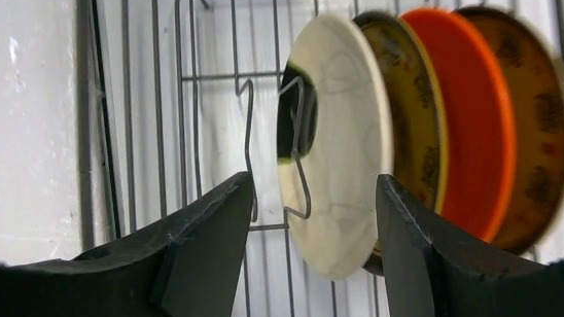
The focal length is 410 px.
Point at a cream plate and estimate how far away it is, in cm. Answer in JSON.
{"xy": [343, 56], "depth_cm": 20.1}
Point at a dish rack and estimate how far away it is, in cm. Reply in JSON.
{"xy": [187, 50], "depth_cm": 30.8}
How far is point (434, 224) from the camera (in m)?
0.094
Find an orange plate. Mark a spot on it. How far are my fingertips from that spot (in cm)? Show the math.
Where the fingertips would meet: at (312, 182), depth ≈ 14.9 cm
Orange plate: at (476, 92), depth ≈ 18.6 cm
Ahead = object depth - fingertip depth = 18.6 - 14.9 = 3.7 cm
Right of the fingertips ≈ 7.4 cm
Down from the fingertips ≈ -3.7 cm
Total distance = √(ahead² + right² + down²) = √(3.7² + 7.4² + (-3.7)²) = 9.1 cm
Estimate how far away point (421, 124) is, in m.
0.186
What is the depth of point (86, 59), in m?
0.203
